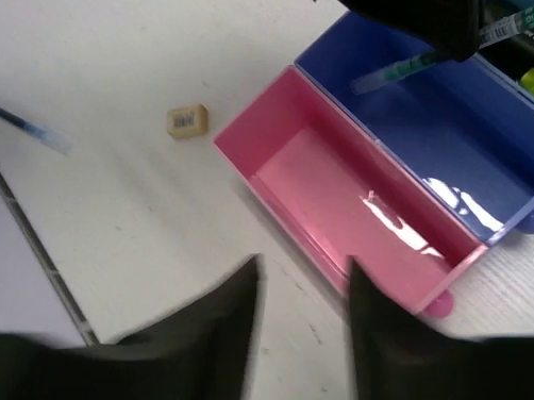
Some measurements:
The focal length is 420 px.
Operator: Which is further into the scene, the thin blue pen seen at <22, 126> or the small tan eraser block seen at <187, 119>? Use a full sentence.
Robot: Seen from the camera, of the thin blue pen seen at <22, 126> and the small tan eraser block seen at <187, 119> the further one is the thin blue pen.
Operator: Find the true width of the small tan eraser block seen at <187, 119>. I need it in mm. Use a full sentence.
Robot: The small tan eraser block seen at <187, 119> has a width of 25 millimetres.
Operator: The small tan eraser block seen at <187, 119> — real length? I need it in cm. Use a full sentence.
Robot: The object referred to as the small tan eraser block seen at <187, 119> is roughly 3.5 centimetres long.
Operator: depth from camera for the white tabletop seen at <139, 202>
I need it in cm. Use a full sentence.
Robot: The estimated depth of the white tabletop seen at <139, 202> from the camera is 36.1 centimetres.
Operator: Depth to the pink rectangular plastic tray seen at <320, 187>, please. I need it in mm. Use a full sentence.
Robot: The pink rectangular plastic tray seen at <320, 187> has a depth from the camera of 317 millimetres.
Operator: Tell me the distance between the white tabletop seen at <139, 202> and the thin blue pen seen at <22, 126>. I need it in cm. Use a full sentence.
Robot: The 3D distance between the white tabletop seen at <139, 202> and the thin blue pen seen at <22, 126> comes to 17.2 centimetres.
